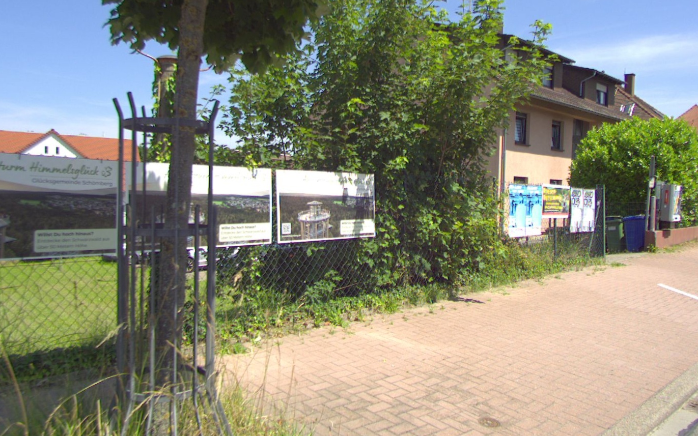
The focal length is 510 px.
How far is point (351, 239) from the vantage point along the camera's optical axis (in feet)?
20.6

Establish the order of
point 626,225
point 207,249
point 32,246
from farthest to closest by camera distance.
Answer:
point 626,225 > point 207,249 > point 32,246

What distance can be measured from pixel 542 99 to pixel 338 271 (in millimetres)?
19107

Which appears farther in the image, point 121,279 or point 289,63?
point 121,279

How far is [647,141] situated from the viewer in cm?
1630

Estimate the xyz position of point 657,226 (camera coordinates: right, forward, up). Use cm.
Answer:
(847, 1429, -22)

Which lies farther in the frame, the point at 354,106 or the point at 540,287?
the point at 540,287

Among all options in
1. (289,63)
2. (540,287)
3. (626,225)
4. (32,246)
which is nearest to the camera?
(289,63)

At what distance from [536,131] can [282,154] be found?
63.8 feet

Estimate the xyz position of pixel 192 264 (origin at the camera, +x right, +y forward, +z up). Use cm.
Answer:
(-142, 453, -40)

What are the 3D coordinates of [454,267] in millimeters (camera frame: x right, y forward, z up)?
(1630, 7924, -729)

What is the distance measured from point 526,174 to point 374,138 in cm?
1814

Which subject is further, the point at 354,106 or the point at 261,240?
the point at 354,106

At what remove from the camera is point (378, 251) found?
20.2ft

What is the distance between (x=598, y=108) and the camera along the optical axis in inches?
989

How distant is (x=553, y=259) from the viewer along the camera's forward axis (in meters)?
9.50

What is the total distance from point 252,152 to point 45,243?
2703 mm

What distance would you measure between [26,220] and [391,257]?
3933 millimetres

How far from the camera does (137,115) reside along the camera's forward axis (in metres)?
2.08

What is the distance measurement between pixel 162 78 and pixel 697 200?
18.6 meters

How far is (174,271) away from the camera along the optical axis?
4433mm

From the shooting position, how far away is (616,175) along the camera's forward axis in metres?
17.0

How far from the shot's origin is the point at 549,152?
23696 millimetres
